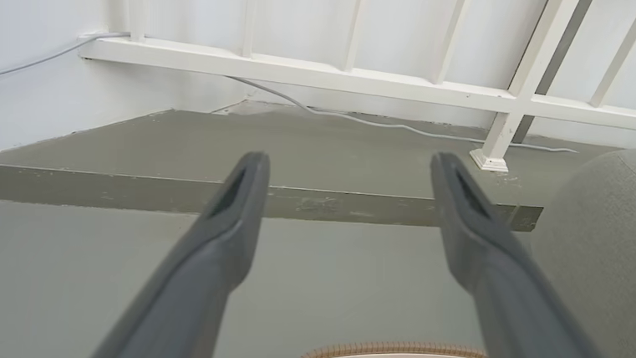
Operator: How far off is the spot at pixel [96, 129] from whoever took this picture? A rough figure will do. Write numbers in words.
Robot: seventy-nine centimetres
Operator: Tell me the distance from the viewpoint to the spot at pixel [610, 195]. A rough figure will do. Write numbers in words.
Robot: fifty-three centimetres
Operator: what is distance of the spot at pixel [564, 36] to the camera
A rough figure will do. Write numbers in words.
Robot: ninety-five centimetres
